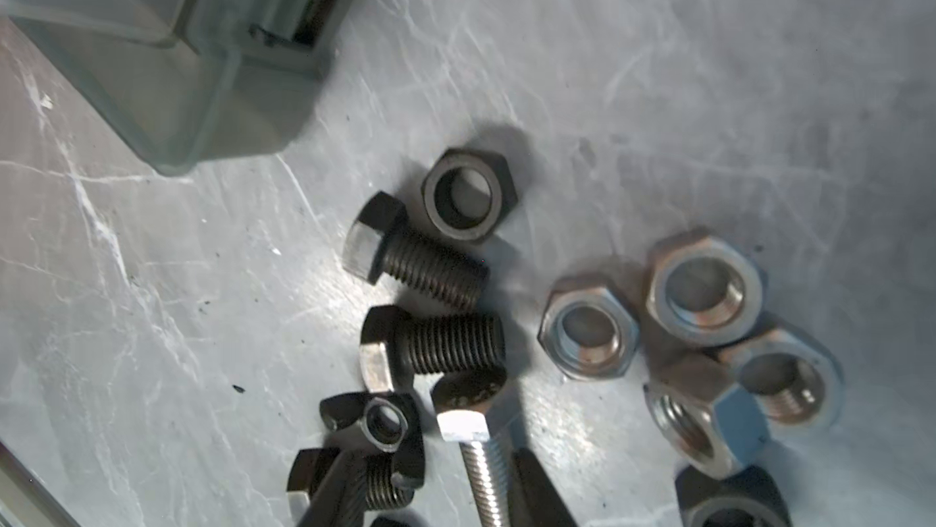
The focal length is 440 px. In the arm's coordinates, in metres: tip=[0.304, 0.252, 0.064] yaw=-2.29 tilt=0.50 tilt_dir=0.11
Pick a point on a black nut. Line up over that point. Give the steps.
Black nut: pixel (737, 526)
Going straight down, the gripper lands at: (466, 411)
Offset right in the image ~ 0.066 m
Offset up in the image ~ -0.024 m
Image right, in the arm's axes = (cos(yaw), sin(yaw)) = (cos(-2.29), sin(-2.29)) = (-0.659, -0.752)
Image up, in the arm's axes = (-sin(yaw), cos(yaw)) = (0.752, -0.659)
Move = offset right * image right + offset up * image up = 0.066 * (-0.659, -0.752) + (-0.024) * (0.752, -0.659) = (-0.062, -0.034) m
Target = tip + move = (0.304, 0.252) + (-0.062, -0.034) = (0.242, 0.218) m
Length of the move = sqrt((-0.062)**2 + (-0.034)**2) = 0.071 m
Lined up before the move (within 0.02 m)? 0.071 >= 0.02, so no
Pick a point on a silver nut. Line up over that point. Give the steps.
Silver nut: pixel (597, 356)
Going straight down, the gripper lands at: (466, 411)
Offset right in the image ~ 0.031 m
Offset up in the image ~ 0.013 m
Image right, in the arm's axes = (cos(yaw), sin(yaw)) = (cos(-2.29), sin(-2.29)) = (-0.659, -0.752)
Image up, in the arm's axes = (-sin(yaw), cos(yaw)) = (0.752, -0.659)
Move = offset right * image right + offset up * image up = 0.031 * (-0.659, -0.752) + 0.013 * (0.752, -0.659) = (-0.011, -0.032) m
Target = tip + move = (0.304, 0.252) + (-0.011, -0.032) = (0.293, 0.220) m
Length of the move = sqrt((-0.011)**2 + (-0.032)**2) = 0.034 m
Lined up before the move (within 0.02 m)? 0.034 >= 0.02, so no
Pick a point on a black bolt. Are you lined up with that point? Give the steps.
Black bolt: pixel (386, 246)
Going straight down, the gripper lands at: (466, 411)
Offset right in the image ~ -0.025 m
Offset up in the image ~ 0.039 m
Image right, in the arm's axes = (cos(yaw), sin(yaw)) = (cos(-2.29), sin(-2.29)) = (-0.659, -0.752)
Image up, in the arm's axes = (-sin(yaw), cos(yaw)) = (0.752, -0.659)
Move = offset right * image right + offset up * image up = -0.025 * (-0.659, -0.752) + 0.039 * (0.752, -0.659) = (0.046, -0.007) m
Target = tip + move = (0.304, 0.252) + (0.046, -0.007) = (0.350, 0.245) m
Length of the move = sqrt(0.046**2 + (-0.007)**2) = 0.047 m
Lined up (within 0.02 m)? 0.047 >= 0.02, so no
